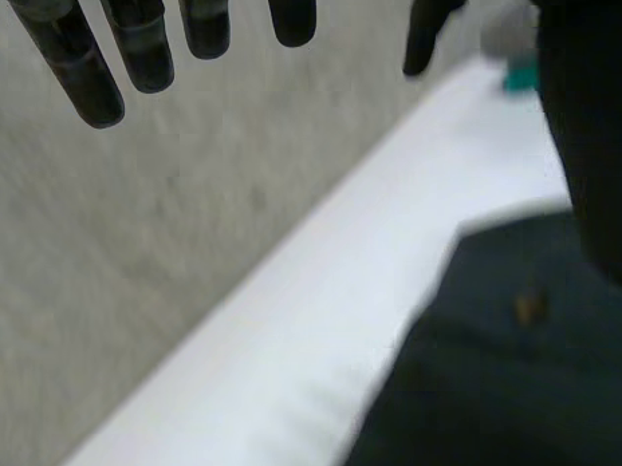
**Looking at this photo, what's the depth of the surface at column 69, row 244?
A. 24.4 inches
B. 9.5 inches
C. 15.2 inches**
A

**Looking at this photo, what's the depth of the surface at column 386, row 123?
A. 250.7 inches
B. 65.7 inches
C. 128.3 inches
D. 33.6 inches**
D

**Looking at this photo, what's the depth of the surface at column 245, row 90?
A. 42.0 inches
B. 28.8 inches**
B

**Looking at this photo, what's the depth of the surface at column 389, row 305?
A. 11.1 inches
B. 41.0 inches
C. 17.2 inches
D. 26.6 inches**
C

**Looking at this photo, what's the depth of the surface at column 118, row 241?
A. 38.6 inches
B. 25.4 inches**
B

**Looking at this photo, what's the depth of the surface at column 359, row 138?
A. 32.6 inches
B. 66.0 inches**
A

